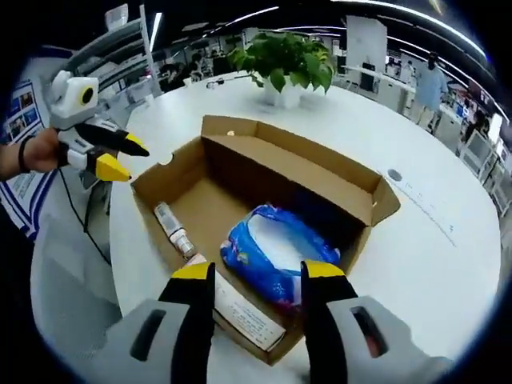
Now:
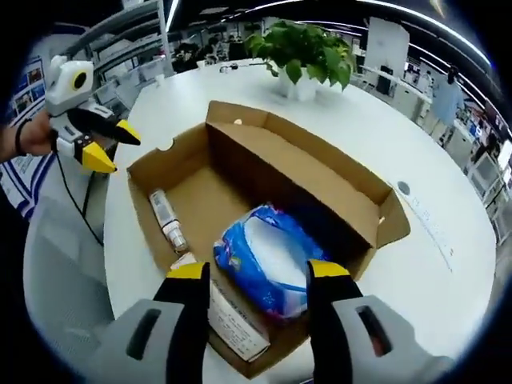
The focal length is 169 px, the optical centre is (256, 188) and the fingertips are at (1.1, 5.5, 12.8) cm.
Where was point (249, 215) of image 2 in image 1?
[251, 214]
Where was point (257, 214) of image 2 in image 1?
[258, 212]
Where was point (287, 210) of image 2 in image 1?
[286, 207]
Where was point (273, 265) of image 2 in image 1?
[279, 256]
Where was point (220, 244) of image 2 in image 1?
[226, 245]
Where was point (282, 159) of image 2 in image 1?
[276, 162]
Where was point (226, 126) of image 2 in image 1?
[221, 138]
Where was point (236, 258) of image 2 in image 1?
[244, 253]
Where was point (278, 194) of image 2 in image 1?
[276, 194]
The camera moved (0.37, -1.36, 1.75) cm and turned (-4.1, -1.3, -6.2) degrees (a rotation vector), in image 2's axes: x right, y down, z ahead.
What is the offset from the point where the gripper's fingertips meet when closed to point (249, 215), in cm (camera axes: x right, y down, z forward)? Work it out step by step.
Same point in image 1: (251, 214)
Lens distortion: small
With the camera's turn undone = (251, 214) rotated by (4.1, 1.3, 6.2) degrees = (253, 201)
Disparity in y = 201 - 215 = -14 px
Pixels from centre = 201 - 188 = 13 px
Depth = (focal length * move down - pixels from centre * move ahead) / disparity = (169 * (-1.36) - 13 * 1.75) / (-14) = (-229.84 - 22.75) / (-14) = -252.59 / (-14) = 18.0 cm
Right of the camera = (x - centre x) * depth / focal length = (249 - 256) * 18.0 / 169 = -0.7 cm
Down from the camera = (y - centre y) * depth / focal length = (215 - 188) * 18.0 / 169 = 2.9 cm
From the fingertips = (right, down, depth) - fingertips = (-0.7, 2.9, 18.0) - (1.1, 5.5, 12.8) = (-1.8, -2.6, 5.2) cm
Between the fingers? no
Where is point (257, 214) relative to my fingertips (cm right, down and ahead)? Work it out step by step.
Same point in image 1: (258, 212)
Lens distortion: small
With the camera's turn undone = (258, 212) rotated by (4.1, 1.3, 6.2) degrees = (260, 200)
Disparity in y = 200 - 214 = -14 px
Pixels from centre = 200 - 188 = 12 px
Depth = (focal length * move down - pixels from centre * move ahead) / disparity = (169 * (-1.36) - 12 * 1.75) / (-14) = (-229.84 - 21) / (-14) = -250.84 / (-14) = 17.9 cm
Right of the camera = (x - centre x) * depth / focal length = (257 - 256) * 17.9 / 169 = 0.1 cm
Down from the camera = (y - centre y) * depth / focal length = (214 - 188) * 17.9 / 169 = 2.8 cm
From the fingertips = (right, down, depth) - fingertips = (0.1, 2.8, 17.9) - (1.1, 5.5, 12.8) = (-1.0, -2.7, 5.1) cm
Between the fingers? no
